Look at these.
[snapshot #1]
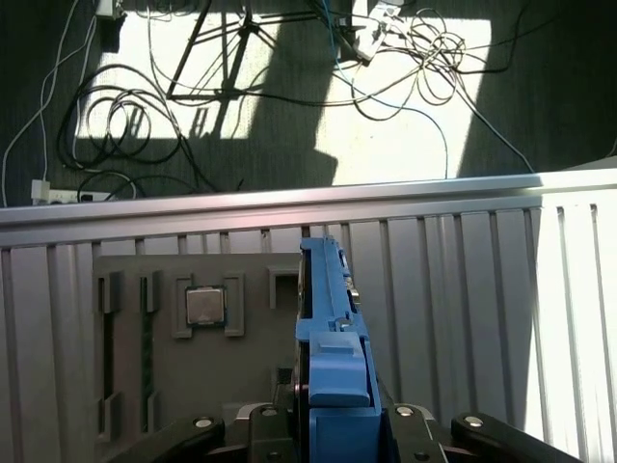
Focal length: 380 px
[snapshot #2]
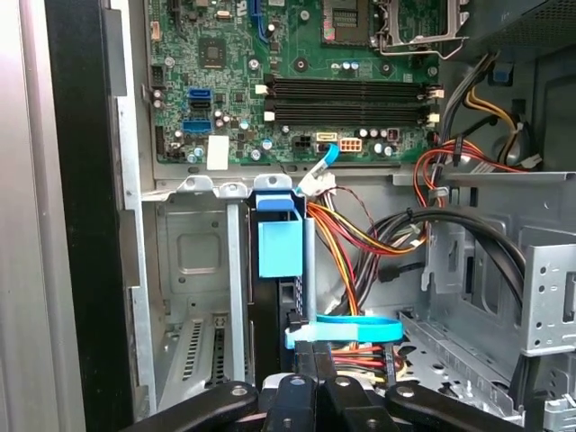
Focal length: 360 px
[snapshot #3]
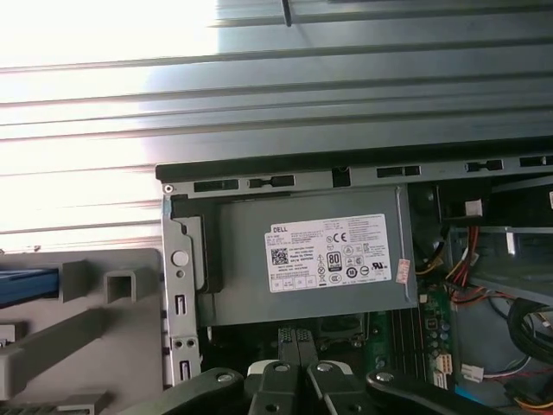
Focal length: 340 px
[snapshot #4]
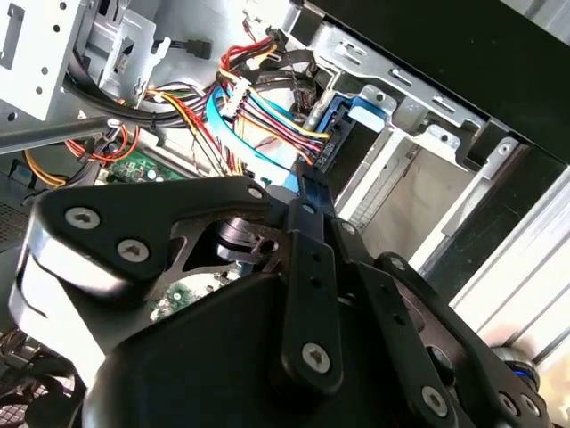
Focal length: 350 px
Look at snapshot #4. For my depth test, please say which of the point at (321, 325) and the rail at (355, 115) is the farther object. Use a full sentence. Of the point at (321, 325) and the rail at (355, 115), the more distant from the viewpoint is the rail at (355, 115).
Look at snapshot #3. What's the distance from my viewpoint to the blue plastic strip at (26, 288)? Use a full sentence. The blue plastic strip at (26, 288) sits 11.1 in from the camera.
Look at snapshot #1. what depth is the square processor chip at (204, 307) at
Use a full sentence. Relative to the camera, the square processor chip at (204, 307) sits at a depth of 13.7 in.
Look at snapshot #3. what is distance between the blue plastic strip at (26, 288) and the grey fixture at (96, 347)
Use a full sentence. The straight-line distance between the blue plastic strip at (26, 288) and the grey fixture at (96, 347) is 4.4 in.
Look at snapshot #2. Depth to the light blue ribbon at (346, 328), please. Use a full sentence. The camera sees the light blue ribbon at (346, 328) at a depth of 7.0 in.
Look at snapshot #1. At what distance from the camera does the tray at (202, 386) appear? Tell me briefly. The tray at (202, 386) sits 14.0 in from the camera.
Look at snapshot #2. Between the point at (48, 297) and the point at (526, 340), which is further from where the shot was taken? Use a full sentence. Of the point at (526, 340) and the point at (48, 297), the more distant from the viewpoint is the point at (48, 297).
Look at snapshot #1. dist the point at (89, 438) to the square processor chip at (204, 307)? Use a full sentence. Measured in 3D, the distance from the point at (89, 438) to the square processor chip at (204, 307) is 6.5 in.
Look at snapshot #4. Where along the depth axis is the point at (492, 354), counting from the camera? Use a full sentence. The point at (492, 354) lies at roughly 3.8 in from the camera.
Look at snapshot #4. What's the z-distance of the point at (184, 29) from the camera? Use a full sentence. The picture puts the point at (184, 29) at a depth of 11.8 in.
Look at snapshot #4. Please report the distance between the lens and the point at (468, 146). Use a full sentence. From the lens, the point at (468, 146) is about 6.1 in away.
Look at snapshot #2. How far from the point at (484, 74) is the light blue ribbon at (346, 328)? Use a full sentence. The light blue ribbon at (346, 328) and the point at (484, 74) are 10.3 in apart.
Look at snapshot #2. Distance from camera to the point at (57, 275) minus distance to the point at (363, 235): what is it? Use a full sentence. Behind the point at (363, 235), at a greater camera distance, sits the point at (57, 275), by 2.0 in.
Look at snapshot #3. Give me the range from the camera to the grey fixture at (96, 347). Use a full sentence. Looking through the camera, the grey fixture at (96, 347) is about 14.1 in away.
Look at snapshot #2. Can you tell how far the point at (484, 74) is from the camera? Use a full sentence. From the look of it, the point at (484, 74) is 12.0 in from the camera.
